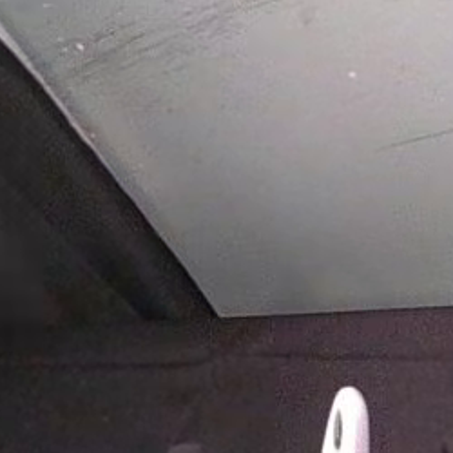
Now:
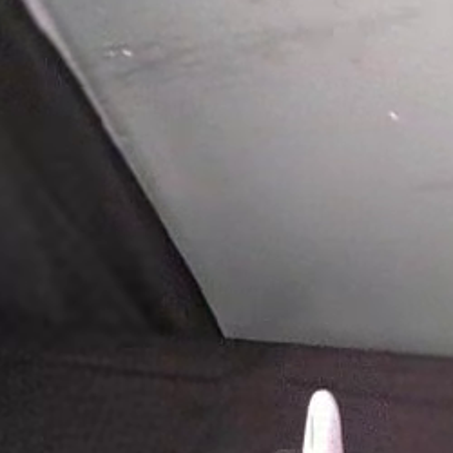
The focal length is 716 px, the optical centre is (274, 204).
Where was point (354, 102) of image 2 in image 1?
[312, 66]
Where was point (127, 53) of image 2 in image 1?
[81, 47]
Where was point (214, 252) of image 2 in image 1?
[200, 238]
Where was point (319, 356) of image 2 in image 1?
[301, 323]
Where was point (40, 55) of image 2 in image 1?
out of view
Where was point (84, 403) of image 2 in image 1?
[68, 401]
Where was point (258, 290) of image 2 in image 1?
[249, 271]
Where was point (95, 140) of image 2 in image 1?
[63, 140]
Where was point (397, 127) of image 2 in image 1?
[359, 86]
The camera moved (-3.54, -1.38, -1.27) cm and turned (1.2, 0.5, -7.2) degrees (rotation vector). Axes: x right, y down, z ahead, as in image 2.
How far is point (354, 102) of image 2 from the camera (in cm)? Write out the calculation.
Match in image 1: (312, 66)
Lens distortion: small
Corrected for the turn = (312, 66) rotated by (-1.2, -0.5, 7.2) degrees = (322, 87)
Parallax in x = 322 - 354 = -32 px
Pixels from centre = 322 - 274 = 48 px
Depth = (focal length * move right - pixels from centre * move ahead) / parallax = (716 * (-3.54) - 48 * (-1.27)) / (-32) = (-2534.64 - (-60.96)) / (-32) = -2473.68 / (-32) = 77.3 cm
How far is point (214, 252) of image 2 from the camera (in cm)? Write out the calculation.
Match in image 1: (200, 238)
Lens distortion: small
Corrected for the turn = (200, 238) rotated by (-1.2, -0.5, 7.2) degrees = (189, 243)
Parallax in x = 189 - 214 = -25 px
Pixels from centre = 189 - 274 = -85 px
Depth = (focal length * move right - pixels from centre * move ahead) / parallax = (716 * (-3.54) - (-85) * (-1.27)) / (-25) = (-2534.64 - 107.95) / (-25) = -2642.59 / (-25) = 105.7 cm
